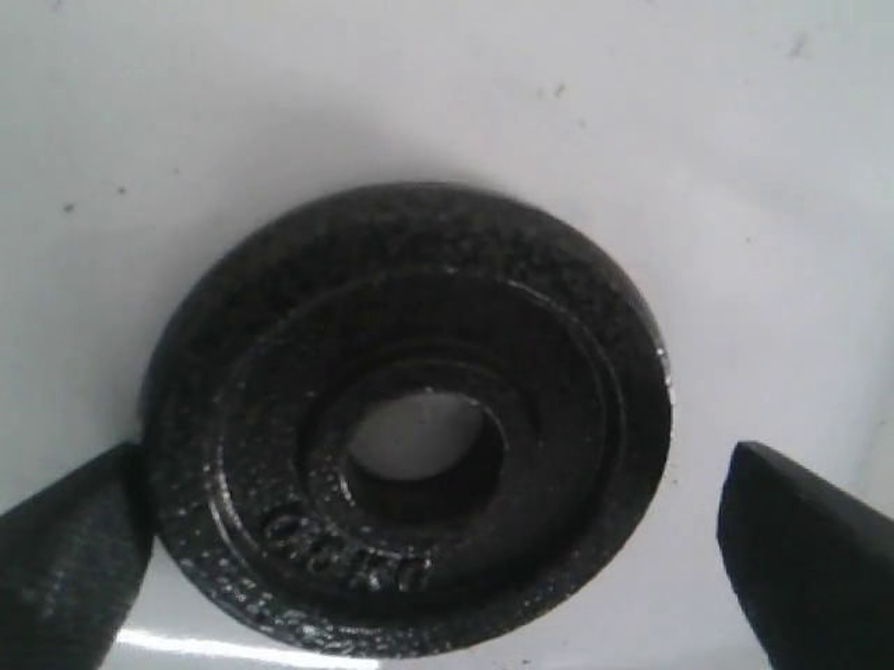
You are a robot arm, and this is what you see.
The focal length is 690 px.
### Starting from the current fingertip position, how should the arm move in the gripper frame to reach the black plate @ column 461, row 309?
0.3 cm to the right, 3.1 cm up and 0.5 cm forward.

### How far sideways must you move the gripper to be aligned with the white tray @ column 418, row 85?
0.4 cm to the left.

### As viewed from the wrist camera, by how much is the white tray @ column 418, row 85 above or below the gripper's line?
6.6 cm up.

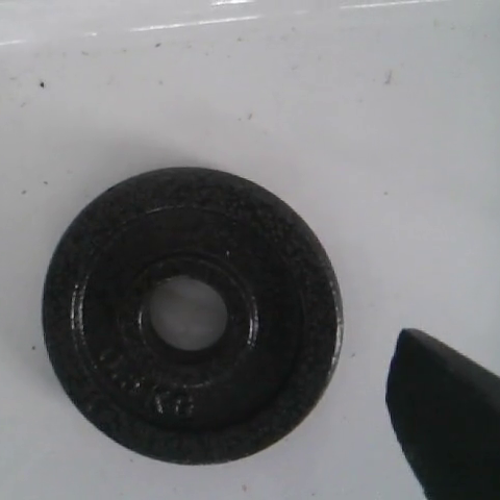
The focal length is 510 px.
### Starting from the current fingertip position, how should the arm move in the gripper frame to reach the tray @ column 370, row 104?
5.9 cm to the right, 5.2 cm up and 5.9 cm forward.

### How far sideways must you move the gripper to be aligned with the black plate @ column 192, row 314?
0.5 cm to the right.

